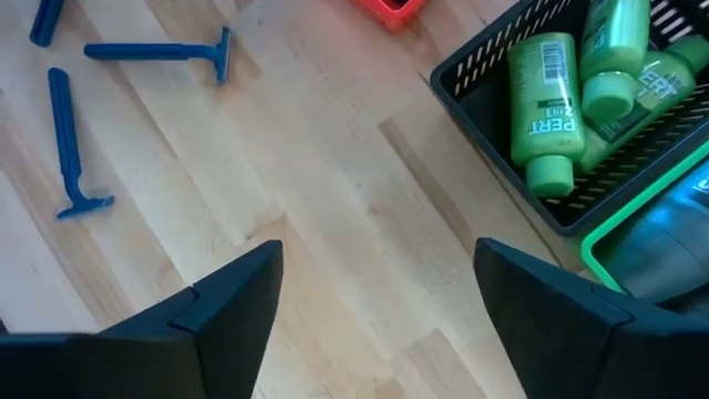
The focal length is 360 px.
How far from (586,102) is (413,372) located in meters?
0.195

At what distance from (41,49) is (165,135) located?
12.7 cm

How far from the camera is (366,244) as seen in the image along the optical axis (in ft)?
0.819

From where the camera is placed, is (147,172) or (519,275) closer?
(519,275)

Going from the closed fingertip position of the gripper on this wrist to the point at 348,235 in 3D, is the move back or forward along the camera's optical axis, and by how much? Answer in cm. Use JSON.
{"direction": "forward", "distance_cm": 14.2}

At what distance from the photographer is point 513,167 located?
213 mm

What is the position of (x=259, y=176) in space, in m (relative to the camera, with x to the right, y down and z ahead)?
(-0.067, -0.015, 0.259)

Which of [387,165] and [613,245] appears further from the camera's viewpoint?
[387,165]

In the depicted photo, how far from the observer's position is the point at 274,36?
0.857ft

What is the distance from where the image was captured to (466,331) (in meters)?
0.240

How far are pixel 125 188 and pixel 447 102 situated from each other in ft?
0.781

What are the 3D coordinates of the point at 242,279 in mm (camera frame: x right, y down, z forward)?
(-24, 18, 78)

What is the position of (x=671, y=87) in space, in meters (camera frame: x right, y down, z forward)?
(0.181, -0.063, 0.202)

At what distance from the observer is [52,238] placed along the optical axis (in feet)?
0.901

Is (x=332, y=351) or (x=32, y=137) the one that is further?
(x=32, y=137)

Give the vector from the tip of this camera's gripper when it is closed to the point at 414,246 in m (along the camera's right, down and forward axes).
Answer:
(0.032, 0.015, 0.137)

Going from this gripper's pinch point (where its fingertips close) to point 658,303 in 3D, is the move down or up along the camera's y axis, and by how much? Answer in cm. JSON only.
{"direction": "down", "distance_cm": 3.3}

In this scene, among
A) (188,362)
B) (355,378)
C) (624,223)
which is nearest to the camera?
(188,362)

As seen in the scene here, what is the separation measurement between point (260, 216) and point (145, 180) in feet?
0.307

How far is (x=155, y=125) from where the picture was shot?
0.881 ft

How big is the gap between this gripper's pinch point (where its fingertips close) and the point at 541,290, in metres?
0.044

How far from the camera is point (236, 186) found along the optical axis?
261 mm

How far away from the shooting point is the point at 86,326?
269mm

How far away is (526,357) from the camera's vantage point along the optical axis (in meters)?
0.082

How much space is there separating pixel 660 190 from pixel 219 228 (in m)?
0.264

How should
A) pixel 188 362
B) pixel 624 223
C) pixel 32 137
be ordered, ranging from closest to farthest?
1. pixel 188 362
2. pixel 624 223
3. pixel 32 137

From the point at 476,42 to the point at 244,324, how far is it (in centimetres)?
18.4
